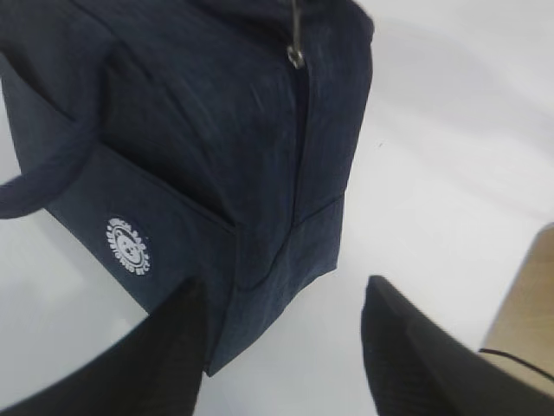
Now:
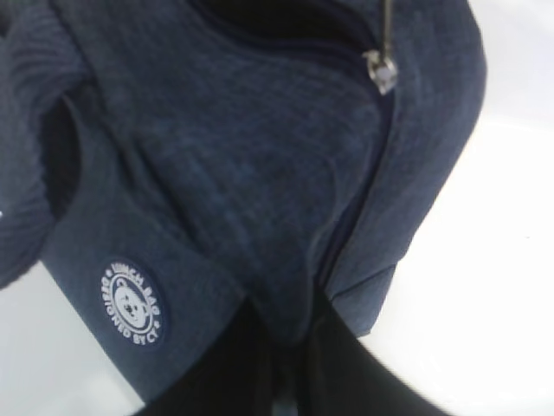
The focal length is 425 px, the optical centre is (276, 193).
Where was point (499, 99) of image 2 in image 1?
[445, 105]
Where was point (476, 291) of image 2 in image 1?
[423, 251]
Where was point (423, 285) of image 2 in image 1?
[381, 246]
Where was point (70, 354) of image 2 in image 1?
[98, 298]
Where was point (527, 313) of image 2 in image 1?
[465, 267]
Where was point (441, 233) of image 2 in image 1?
[396, 207]
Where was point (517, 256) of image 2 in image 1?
[457, 224]
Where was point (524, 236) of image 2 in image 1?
[463, 209]
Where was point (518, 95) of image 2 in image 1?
[460, 102]
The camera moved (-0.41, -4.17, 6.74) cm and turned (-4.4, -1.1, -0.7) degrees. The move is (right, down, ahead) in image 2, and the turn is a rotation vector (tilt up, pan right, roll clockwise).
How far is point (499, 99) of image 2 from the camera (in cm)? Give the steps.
Same point in image 1: (445, 105)
Lens distortion: small
With the camera's turn undone = (445, 105) rotated by (4.4, 1.1, 0.7) degrees = (459, 72)
Shift in x = 459 - 499 = -40 px
Pixels from centre = 459 - 276 = 183 px
Depth = (focal length * move right - pixels from centre * move ahead) / shift = (425 * (-0.41) - 183 * 6.74) / (-40) = (-174.25 - 1233.42) / (-40) = -1407.67 / (-40) = 35.2 cm
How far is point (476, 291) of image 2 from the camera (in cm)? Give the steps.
Same point in image 1: (423, 251)
Lens distortion: small
With the camera's turn undone = (423, 251) rotated by (4.4, 1.1, 0.7) degrees = (431, 220)
Shift in y = 220 - 291 = -71 px
Pixels from centre = 220 - 193 = 27 px
Depth = (focal length * move down - pixels from centre * move ahead) / shift = (425 * (-4.17) - 27 * 6.74) / (-71) = (-1772.25 - 181.98) / (-71) = -1954.23 / (-71) = 27.5 cm
